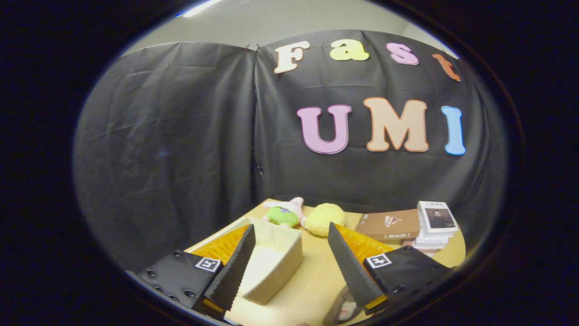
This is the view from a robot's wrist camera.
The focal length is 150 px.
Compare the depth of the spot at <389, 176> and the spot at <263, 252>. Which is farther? The spot at <389, 176>
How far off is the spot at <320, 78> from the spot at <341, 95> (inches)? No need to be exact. About 7 inches
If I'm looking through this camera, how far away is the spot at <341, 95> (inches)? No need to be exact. About 27 inches
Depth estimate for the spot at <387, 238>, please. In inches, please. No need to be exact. About 16 inches
